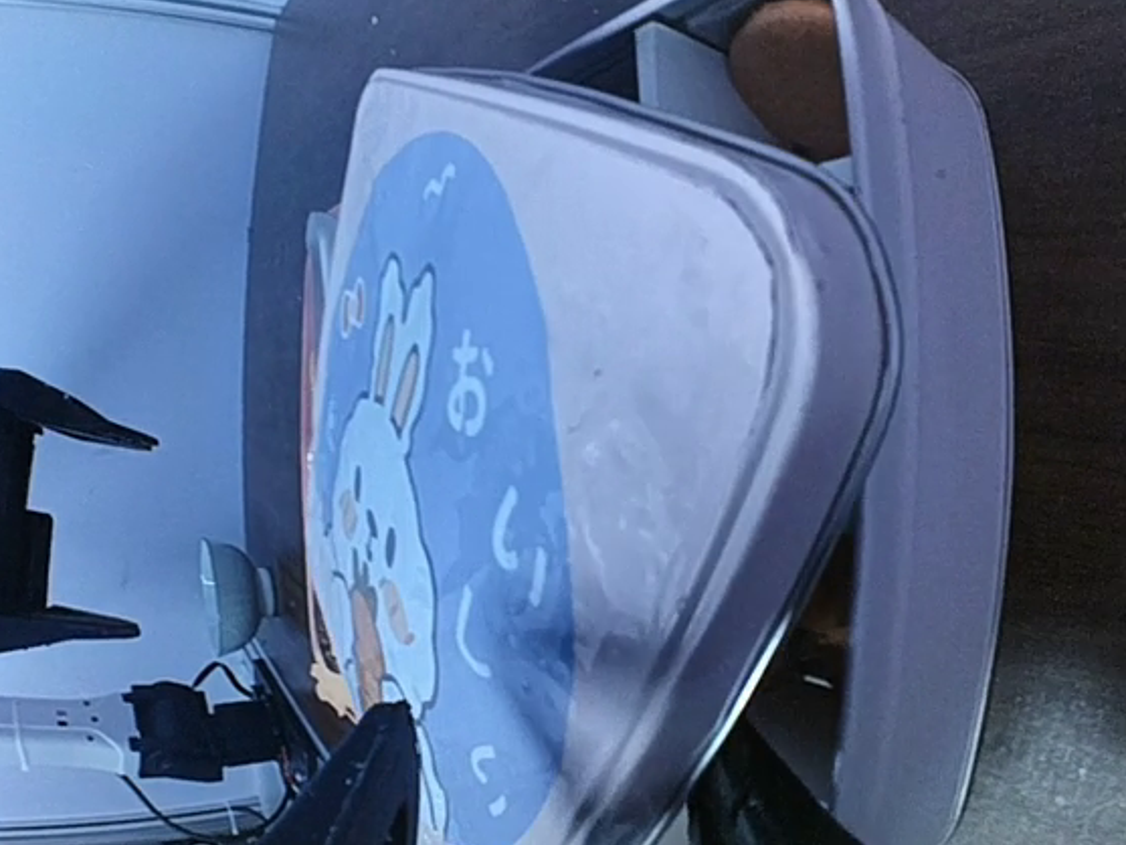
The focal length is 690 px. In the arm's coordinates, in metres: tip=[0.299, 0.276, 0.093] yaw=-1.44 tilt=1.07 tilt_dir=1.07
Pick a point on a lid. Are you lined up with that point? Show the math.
Lid: pixel (577, 366)
Spot straight below the gripper: (551, 734)
Error right in the picture: about 0.011 m
Error up in the picture: about 0.054 m
Picture right, in the arm's axes = (cos(yaw), sin(yaw)) = (cos(-1.44), sin(-1.44)) = (0.130, -0.991)
Picture up, in the arm's axes = (-sin(yaw), cos(yaw)) = (0.991, 0.130)
Move = error right * picture right + error up * picture up = 0.011 * (0.130, -0.991) + 0.054 * (0.991, 0.130) = (0.055, -0.004) m
Target = tip + move = (0.299, 0.276) + (0.055, -0.004) = (0.354, 0.272) m
Length of the move = sqrt(0.055^2 + (-0.004)^2) = 0.055 m
Lined up (within 0.02 m)? 0.055 >= 0.02, so no
